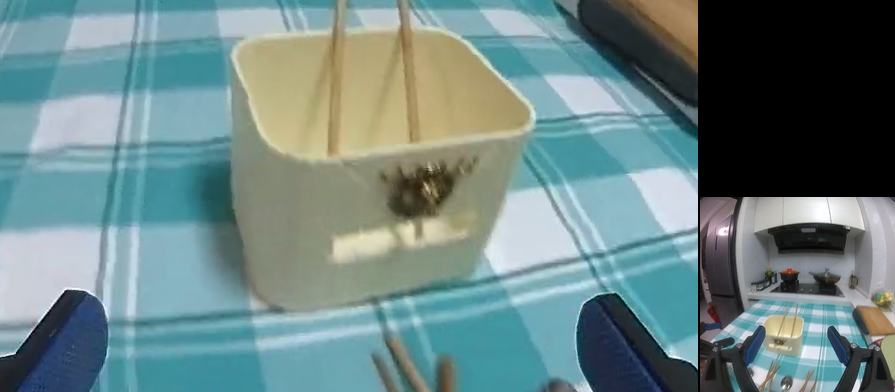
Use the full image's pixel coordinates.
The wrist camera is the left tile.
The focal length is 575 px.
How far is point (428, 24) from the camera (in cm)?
70.0
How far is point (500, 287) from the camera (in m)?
0.372
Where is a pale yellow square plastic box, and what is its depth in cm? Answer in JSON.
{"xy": [376, 161], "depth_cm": 27.9}
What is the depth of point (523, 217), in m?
0.431
